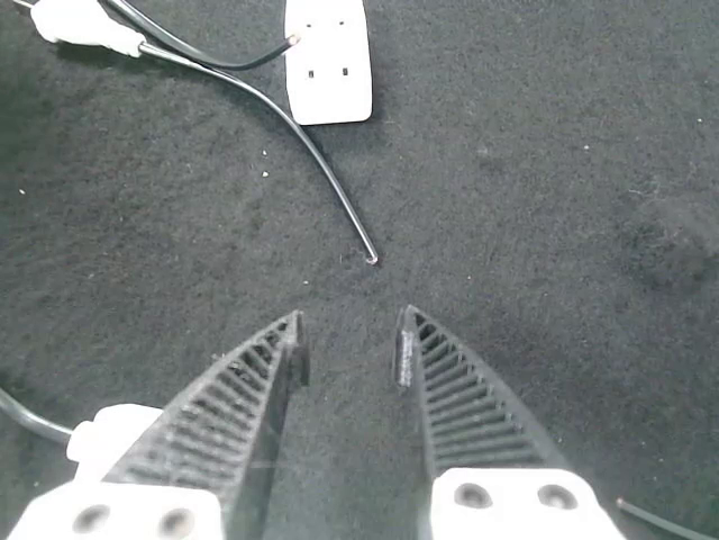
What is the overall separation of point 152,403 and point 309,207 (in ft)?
0.288

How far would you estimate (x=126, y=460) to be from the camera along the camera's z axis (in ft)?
0.279

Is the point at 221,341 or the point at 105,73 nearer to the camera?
the point at 221,341

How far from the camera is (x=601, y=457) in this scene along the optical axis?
0.553ft

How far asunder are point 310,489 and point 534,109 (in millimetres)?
161

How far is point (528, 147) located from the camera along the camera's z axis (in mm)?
195

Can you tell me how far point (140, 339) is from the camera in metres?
0.180

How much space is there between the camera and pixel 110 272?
0.609 ft

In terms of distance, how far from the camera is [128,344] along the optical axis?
0.590 ft

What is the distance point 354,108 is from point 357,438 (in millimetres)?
117

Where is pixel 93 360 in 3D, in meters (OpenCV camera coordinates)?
(-0.091, 0.034, 0.179)

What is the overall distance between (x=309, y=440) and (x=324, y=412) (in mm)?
10

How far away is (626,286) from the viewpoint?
18.2cm

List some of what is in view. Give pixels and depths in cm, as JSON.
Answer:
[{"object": "white outlet socket", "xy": [328, 62], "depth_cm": 18.1}]

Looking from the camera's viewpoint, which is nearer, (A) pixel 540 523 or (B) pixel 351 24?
(A) pixel 540 523

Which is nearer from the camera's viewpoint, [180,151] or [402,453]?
[402,453]

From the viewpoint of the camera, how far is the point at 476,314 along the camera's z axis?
0.592 feet

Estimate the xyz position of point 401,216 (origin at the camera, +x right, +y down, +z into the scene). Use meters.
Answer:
(0.018, -0.017, 0.190)
